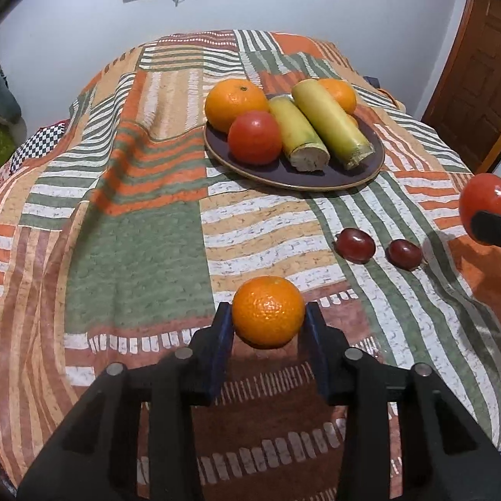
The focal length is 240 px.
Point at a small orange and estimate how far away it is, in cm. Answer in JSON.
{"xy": [268, 311], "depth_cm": 10.3}
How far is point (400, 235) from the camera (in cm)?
16.9
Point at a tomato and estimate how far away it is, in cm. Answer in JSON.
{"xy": [254, 136], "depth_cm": 17.7}
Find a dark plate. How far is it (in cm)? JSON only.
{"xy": [338, 175], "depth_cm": 20.4}
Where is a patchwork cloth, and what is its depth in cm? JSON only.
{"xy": [135, 239], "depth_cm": 15.5}
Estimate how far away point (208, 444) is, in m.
0.08
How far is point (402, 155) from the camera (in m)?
0.24
